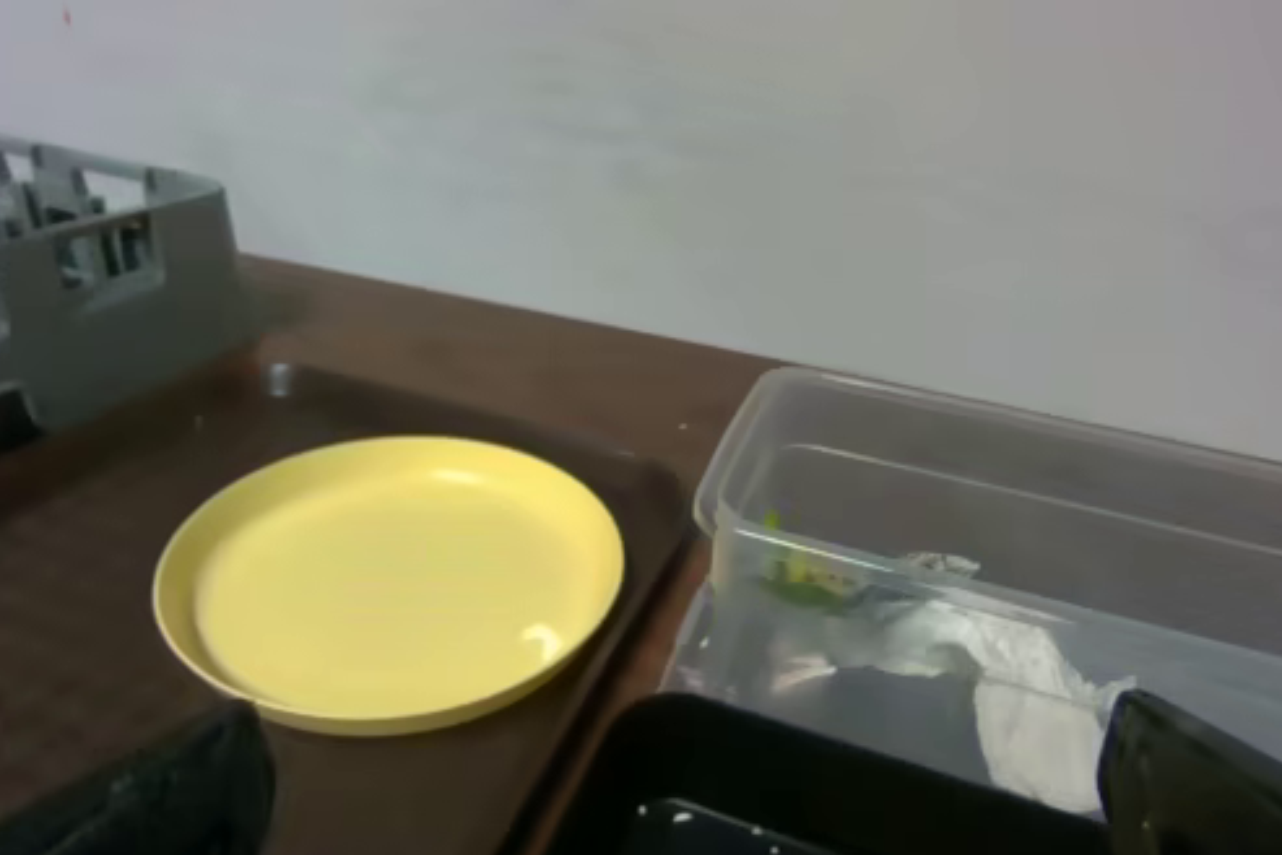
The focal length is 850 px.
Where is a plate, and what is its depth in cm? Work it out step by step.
Pixel: (391, 580)
Opposite edges: (154, 586), (617, 586)
Apparent size = 617 − 154 = 463 px
Actual size ≈ 18.2 cm
Depth = focal length × actual size ÷ apparent size = 850 × 18.2 ÷ 463 = 33.4 cm
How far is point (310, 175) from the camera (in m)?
0.655
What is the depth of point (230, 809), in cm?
9.0
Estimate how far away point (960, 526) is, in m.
0.359
